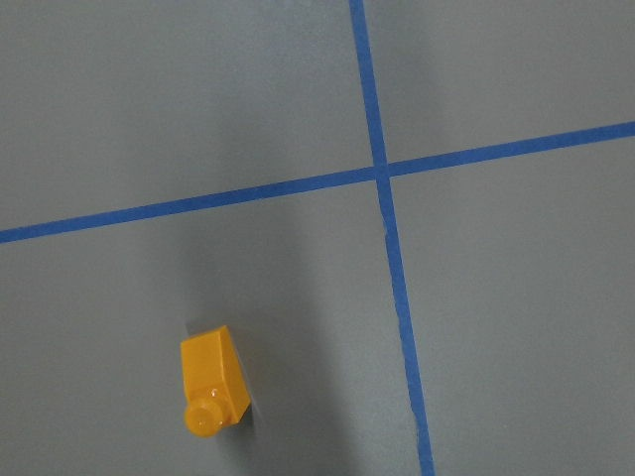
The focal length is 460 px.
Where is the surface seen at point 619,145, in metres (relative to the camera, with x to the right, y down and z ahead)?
(0.211, -0.064, 0.321)

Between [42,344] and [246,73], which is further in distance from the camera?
[42,344]

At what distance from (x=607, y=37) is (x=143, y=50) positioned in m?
0.334

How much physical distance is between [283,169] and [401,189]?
88mm

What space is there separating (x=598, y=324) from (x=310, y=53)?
28.6 centimetres

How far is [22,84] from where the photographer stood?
1.163ft

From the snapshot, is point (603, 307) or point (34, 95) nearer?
point (603, 307)

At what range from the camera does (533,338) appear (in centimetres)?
33.2

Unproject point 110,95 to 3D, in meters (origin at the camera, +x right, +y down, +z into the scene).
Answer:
(-0.159, -0.107, 0.349)

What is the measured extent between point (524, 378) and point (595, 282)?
86 mm

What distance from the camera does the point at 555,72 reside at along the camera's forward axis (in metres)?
0.322

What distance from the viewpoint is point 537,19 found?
1.052 ft

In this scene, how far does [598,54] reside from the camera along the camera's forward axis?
319 millimetres

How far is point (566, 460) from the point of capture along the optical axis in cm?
33.5

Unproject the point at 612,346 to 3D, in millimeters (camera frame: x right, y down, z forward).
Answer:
(211, 79, 328)

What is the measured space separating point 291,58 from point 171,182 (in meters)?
0.130

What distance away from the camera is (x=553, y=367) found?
0.332 meters

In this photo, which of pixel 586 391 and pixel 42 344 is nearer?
pixel 586 391

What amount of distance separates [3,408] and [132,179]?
21.5 centimetres

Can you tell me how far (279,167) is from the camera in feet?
1.120

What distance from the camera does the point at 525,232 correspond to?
1.079 ft
